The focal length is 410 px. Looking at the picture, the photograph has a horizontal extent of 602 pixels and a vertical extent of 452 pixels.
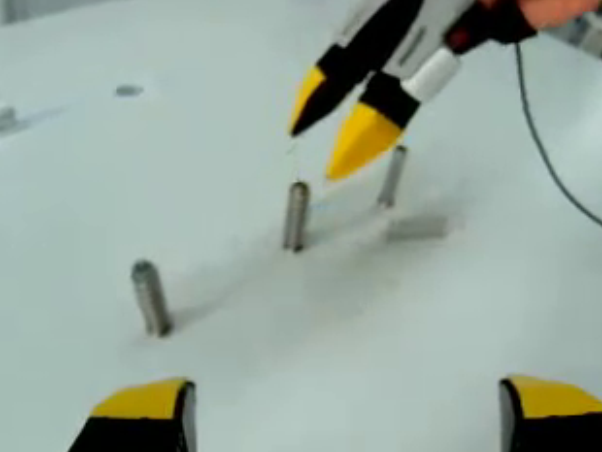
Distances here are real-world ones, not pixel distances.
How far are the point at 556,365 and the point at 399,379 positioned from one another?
0.402 ft

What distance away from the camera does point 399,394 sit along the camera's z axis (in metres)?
0.229

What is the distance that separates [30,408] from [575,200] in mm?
508

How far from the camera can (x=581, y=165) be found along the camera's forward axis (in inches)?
18.84

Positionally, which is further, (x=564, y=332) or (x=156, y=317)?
(x=564, y=332)

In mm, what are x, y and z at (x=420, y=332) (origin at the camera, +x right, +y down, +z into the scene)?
(79, 73, 265)

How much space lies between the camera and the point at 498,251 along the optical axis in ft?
1.092

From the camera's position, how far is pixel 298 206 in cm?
28.1

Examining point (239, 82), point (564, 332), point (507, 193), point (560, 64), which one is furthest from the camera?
point (560, 64)

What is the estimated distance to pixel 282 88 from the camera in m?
0.525

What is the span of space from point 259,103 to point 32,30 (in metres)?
0.621

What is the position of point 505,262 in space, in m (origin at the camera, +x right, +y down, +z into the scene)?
(0.174, 0.034, 0.322)

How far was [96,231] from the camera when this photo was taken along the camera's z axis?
0.298 metres

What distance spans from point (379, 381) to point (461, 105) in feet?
1.544

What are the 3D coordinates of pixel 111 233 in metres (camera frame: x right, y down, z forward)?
(-0.149, 0.008, 0.300)

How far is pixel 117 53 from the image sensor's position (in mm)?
577

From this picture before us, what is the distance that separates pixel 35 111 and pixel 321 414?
466 mm

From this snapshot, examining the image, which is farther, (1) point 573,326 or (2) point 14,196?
(2) point 14,196

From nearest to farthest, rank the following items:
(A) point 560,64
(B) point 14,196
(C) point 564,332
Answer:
(C) point 564,332 → (B) point 14,196 → (A) point 560,64

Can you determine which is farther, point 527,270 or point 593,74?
point 593,74

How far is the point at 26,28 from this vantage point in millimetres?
680

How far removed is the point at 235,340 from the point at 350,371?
73 millimetres

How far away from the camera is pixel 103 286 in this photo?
26.3cm
